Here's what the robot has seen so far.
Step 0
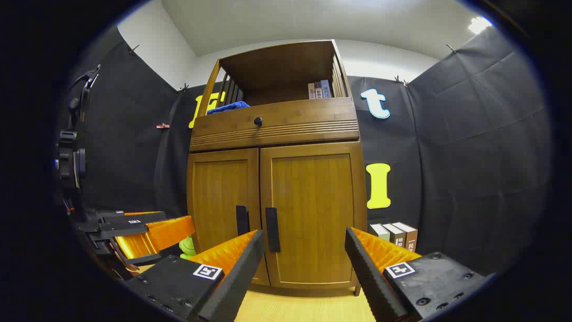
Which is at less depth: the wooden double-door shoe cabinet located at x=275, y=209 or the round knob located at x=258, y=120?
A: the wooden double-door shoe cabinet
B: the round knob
A
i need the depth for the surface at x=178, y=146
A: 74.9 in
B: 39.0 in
B
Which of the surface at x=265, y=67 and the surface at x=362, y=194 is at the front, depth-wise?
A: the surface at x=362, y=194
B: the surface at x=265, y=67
A
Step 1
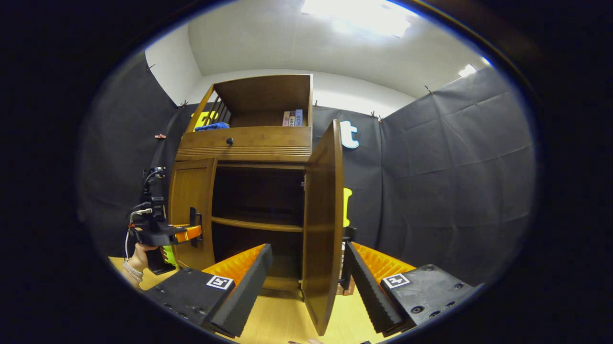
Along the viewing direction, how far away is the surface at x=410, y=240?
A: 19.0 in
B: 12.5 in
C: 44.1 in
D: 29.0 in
D
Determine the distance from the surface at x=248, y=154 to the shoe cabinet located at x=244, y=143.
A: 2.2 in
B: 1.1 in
A
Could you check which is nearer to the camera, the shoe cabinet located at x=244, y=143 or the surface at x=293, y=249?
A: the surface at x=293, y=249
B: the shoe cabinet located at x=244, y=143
B
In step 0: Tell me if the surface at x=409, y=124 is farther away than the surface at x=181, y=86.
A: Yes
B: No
B
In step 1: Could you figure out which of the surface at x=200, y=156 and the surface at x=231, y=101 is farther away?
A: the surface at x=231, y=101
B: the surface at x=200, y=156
A
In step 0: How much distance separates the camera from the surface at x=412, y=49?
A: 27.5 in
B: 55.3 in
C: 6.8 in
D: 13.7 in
B
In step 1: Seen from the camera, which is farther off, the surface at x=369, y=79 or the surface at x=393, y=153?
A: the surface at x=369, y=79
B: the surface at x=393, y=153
A
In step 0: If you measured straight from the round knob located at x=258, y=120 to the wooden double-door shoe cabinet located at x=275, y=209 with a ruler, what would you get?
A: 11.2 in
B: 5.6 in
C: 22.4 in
A
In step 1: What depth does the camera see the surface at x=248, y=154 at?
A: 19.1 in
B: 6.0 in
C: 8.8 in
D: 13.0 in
A
